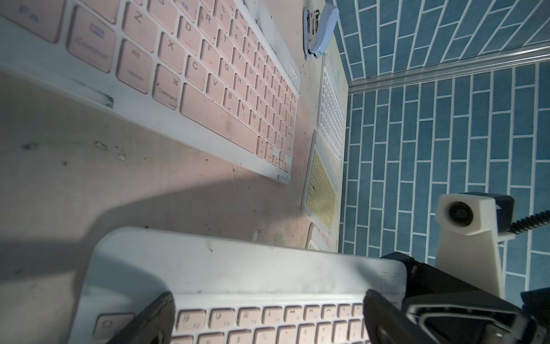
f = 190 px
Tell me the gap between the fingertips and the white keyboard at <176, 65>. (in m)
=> ~0.127m
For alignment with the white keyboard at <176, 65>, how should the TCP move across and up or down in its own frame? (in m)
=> left by 0.054m; up by 0.095m
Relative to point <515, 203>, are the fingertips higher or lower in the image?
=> lower
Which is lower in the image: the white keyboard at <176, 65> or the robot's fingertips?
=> the robot's fingertips
